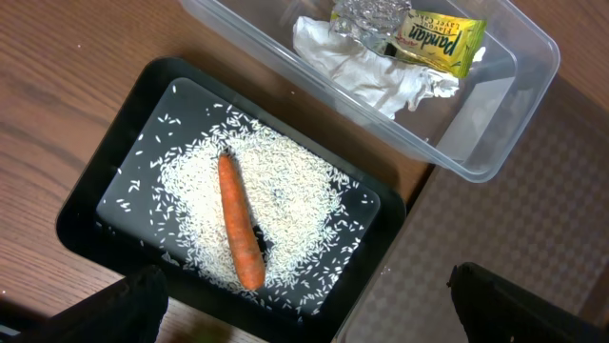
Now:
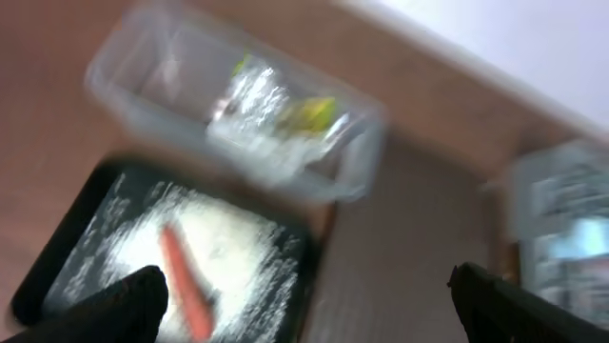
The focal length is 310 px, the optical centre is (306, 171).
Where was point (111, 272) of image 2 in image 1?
[158, 201]
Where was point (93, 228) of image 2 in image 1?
[140, 147]
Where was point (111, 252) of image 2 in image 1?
[159, 179]
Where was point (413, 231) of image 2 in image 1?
[516, 216]
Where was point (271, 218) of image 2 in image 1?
[344, 171]
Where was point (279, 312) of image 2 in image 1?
[332, 275]
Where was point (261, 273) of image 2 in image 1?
[321, 232]
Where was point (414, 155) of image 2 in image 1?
[555, 117]
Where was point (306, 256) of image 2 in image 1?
[377, 223]
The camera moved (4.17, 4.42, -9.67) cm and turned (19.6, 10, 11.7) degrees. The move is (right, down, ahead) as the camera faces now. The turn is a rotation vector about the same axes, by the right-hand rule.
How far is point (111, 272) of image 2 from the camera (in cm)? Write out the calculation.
Match in image 1: (158, 201)
Lens distortion: small
Corrected for the turn = (158, 201) rotated by (-19.6, -10, -11.7) degrees = (84, 372)
Parallax in y = 372 - 272 = 100 px
Pixels from centre = 372 - 171 = 201 px
Depth = (focal length * move down - pixels from centre * move ahead) / parallax = (310 * 4.42 - 201 * (-9.67)) / 100 = (1370.2 - (-1943.67)) / 100 = 3313.87 / 100 = 33.1 cm
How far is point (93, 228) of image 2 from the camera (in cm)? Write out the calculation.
Match in image 1: (140, 147)
Lens distortion: small
Corrected for the turn = (140, 147) rotated by (-19.6, -10, -11.7) degrees = (60, 306)
Parallax in y = 306 - 228 = 78 px
Pixels from centre = 306 - 171 = 135 px
Depth = (focal length * move down - pixels from centre * move ahead) / parallax = (310 * 4.42 - 135 * (-9.67)) / 78 = (1370.2 - (-1305.45)) / 78 = 2675.65 / 78 = 34.3 cm
